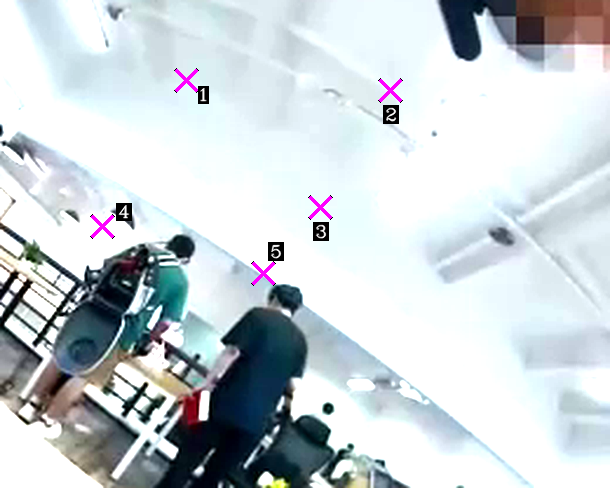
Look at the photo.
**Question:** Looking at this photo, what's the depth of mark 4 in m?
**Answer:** ~4.94 m

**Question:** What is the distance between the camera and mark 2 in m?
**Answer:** ~3.08 m

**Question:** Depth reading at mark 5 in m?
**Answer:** ~3.63 m

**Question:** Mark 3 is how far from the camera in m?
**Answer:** ~4.02 m

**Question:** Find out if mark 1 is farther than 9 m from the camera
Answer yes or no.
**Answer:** No

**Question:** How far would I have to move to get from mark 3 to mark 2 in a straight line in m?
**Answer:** ~1.41 m

